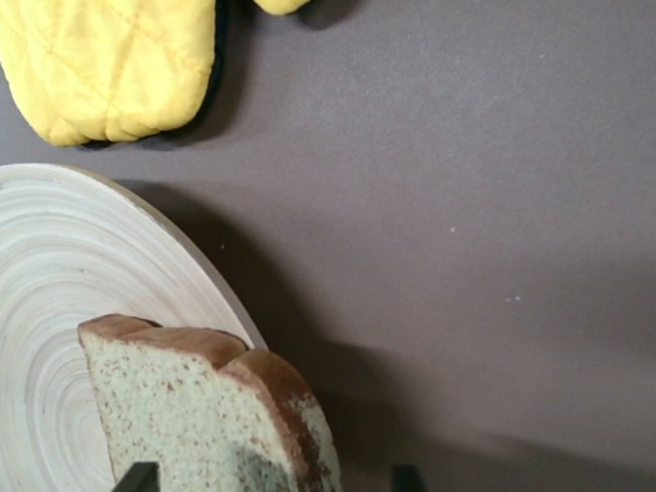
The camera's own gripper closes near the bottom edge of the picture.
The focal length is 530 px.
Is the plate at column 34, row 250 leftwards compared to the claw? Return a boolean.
true

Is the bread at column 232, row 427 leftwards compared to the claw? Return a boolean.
true

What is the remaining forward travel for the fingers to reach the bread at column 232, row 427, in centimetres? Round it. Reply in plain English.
The approach depth from the fingertips to the bread at column 232, row 427 is about 1 centimetre.

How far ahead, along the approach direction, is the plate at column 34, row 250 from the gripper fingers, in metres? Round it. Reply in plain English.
Looking down the gripper's axis, the fingertips are behind the plate at column 34, row 250 by 0.10 metres.

